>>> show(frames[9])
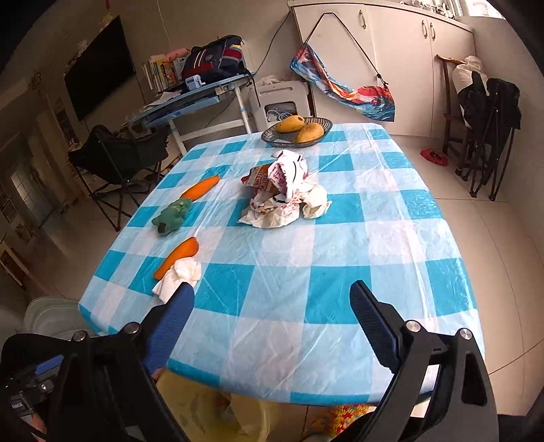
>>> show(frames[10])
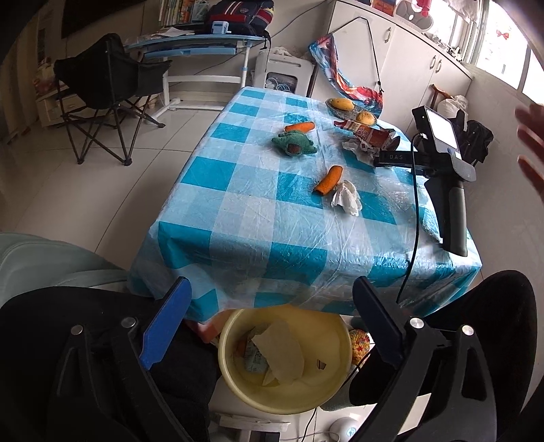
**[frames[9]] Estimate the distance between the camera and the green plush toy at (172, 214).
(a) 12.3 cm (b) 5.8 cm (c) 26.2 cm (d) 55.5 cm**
c

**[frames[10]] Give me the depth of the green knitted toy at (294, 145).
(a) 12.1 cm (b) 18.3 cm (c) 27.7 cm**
c

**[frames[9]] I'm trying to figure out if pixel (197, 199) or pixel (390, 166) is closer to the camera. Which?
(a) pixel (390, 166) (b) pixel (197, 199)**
a

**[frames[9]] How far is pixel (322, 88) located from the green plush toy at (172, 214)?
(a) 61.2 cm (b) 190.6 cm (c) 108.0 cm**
c

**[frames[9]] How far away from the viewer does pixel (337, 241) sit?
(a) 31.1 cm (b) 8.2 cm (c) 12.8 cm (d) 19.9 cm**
d

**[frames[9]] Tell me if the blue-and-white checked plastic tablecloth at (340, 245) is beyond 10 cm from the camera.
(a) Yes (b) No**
a

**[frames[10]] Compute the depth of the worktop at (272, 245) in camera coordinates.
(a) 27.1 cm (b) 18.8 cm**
b

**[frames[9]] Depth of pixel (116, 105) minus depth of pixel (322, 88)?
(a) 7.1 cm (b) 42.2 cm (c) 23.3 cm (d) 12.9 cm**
b

